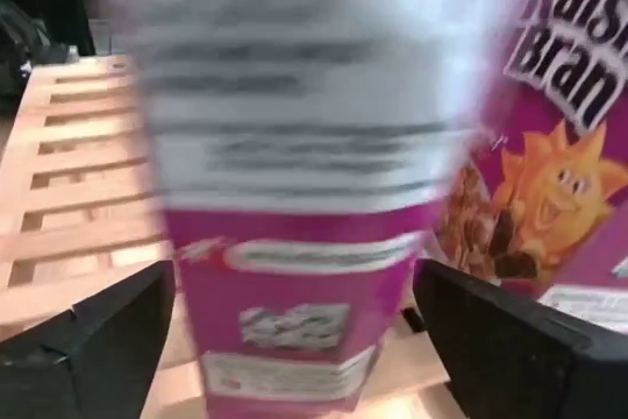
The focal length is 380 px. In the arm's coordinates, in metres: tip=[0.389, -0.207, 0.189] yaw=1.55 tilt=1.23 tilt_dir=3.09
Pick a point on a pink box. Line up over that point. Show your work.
Pink box: pixel (291, 291)
Where the gripper would land: (288, 322)
Gap right in the picture ~ -0.007 m
Gap up in the picture ~ -0.027 m, ignoring height (the point only appears above the landing spot because of the viewpoint)
Picture right, in the arm's axes = (cos(yaw), sin(yaw)) = (cos(1.55), sin(1.55)) = (0.021, 1.000)
Picture up, in the arm's axes = (-sin(yaw), cos(yaw)) = (-1.000, 0.021)
Move = gap right * picture right + gap up * picture up = -0.007 * (0.021, 1.000) + (-0.027) * (-1.000, 0.021) = (0.027, -0.008) m
Goal = tip + move = (0.389, -0.207) + (0.027, -0.008) = (0.416, -0.215) m
Length of the move = sqrt(0.027**2 + (-0.008)**2) = 0.028 m
Lined up before the move (within 0.02 m)? 0.028 >= 0.02, so no
